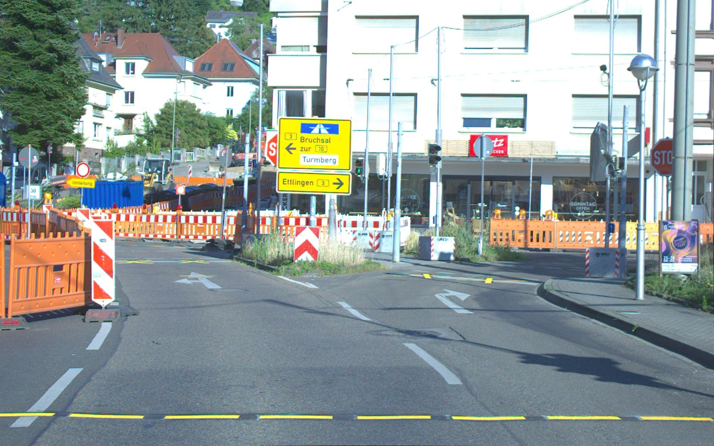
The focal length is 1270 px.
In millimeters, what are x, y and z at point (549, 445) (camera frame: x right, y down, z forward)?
(1251, 1452, 8198)

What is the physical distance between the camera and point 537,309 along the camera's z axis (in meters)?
19.5

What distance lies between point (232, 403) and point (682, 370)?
4723 millimetres

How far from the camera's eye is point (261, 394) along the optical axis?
10176 millimetres

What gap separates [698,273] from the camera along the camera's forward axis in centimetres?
2139

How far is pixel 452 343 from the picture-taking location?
46.4ft

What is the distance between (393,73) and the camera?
49387 millimetres

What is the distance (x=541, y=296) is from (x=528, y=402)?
39.1 ft

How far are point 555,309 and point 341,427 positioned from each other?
1117 centimetres

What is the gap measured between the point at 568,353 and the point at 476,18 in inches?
1454

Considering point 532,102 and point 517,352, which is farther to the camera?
point 532,102

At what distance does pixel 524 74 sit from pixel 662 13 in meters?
5.52

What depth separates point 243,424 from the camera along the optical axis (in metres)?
8.82

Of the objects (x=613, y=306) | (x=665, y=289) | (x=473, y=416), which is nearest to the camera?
(x=473, y=416)

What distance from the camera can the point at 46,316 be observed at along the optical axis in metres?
16.8

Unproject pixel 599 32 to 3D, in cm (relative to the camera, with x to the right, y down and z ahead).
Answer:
(923, -698, 4813)

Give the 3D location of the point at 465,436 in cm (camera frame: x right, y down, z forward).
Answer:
(74, 144, 847)

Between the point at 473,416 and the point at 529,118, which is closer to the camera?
the point at 473,416

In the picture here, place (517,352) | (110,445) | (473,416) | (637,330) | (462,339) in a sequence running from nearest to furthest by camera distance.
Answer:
(110,445) → (473,416) → (517,352) → (462,339) → (637,330)

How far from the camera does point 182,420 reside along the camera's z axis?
8886mm

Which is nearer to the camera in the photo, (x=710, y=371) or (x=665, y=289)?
(x=710, y=371)

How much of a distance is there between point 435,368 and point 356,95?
3833 centimetres

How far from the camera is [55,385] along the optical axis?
1034 cm
